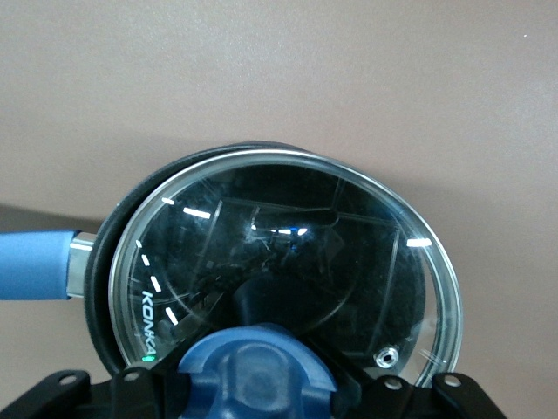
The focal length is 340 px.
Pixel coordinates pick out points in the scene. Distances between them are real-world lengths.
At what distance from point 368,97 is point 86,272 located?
7.47 inches

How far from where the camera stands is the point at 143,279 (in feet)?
0.560

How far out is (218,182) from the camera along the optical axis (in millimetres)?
165

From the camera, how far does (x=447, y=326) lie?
172 mm

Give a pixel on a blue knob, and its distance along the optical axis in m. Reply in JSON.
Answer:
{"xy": [252, 370], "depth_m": 0.116}

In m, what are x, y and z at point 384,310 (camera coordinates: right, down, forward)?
(0.052, 0.049, 0.171)

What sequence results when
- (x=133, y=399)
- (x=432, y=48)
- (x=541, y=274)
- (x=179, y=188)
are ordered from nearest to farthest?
(x=133, y=399), (x=179, y=188), (x=432, y=48), (x=541, y=274)

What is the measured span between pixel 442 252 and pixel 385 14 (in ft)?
0.468

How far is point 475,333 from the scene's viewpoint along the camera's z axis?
0.269 m

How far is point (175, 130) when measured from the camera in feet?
0.709

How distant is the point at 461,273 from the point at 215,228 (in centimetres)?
19.2

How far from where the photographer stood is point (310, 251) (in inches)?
6.65

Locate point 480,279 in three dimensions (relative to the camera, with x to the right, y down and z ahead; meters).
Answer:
(0.152, 0.051, 0.256)

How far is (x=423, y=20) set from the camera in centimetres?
20.1

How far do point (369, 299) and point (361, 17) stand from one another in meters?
0.163

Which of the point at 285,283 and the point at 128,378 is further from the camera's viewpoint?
the point at 285,283

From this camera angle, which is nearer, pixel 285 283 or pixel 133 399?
pixel 133 399

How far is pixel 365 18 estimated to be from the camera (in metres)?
0.200
